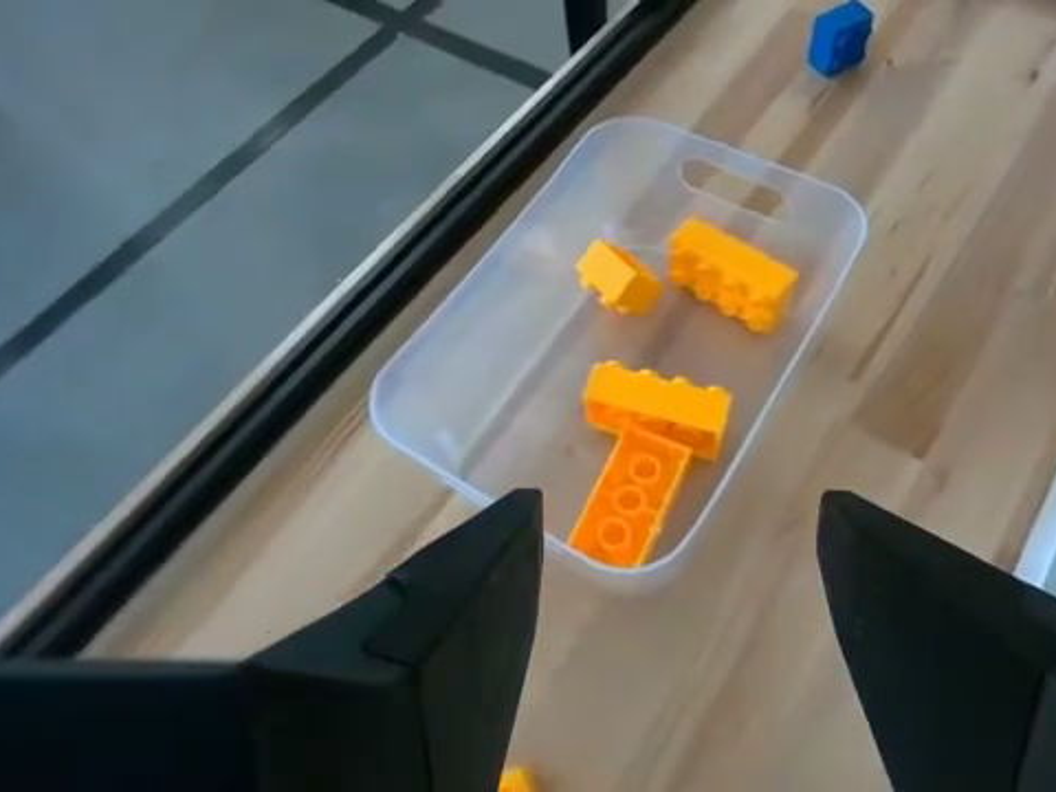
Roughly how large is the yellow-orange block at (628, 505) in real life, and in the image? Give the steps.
Real size ≈ 6.1 cm
Edge pixels: (601, 563), (661, 438)
Apparent size = √((661 - 601)² + (563 - 438)²) = 139 px
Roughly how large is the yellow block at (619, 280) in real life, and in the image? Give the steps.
Real size ≈ 4.3 cm
Edge pixels: (587, 252), (649, 307)
Apparent size = √((649 - 587)² + (307 - 252)²) = 83 px
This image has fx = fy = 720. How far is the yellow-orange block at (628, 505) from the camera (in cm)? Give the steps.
Distance from the camera = focal length × real size / apparent size = 720 × 6.1 / 139 = 31.6 cm
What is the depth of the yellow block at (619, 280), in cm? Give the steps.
Distance from the camera = focal length × real size / apparent size = 720 × 4.3 / 83 = 37.3 cm
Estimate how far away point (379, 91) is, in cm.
180.2
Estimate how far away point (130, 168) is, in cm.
173.3
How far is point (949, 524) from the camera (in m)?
0.320
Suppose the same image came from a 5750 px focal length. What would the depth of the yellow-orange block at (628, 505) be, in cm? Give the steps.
Distance from the camera = focal length × real size / apparent size = 5750 × 6.1 / 139 = 252.3 cm
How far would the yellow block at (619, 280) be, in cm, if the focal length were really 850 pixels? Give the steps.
Distance from the camera = focal length × real size / apparent size = 850 × 4.3 / 83 = 44.0 cm
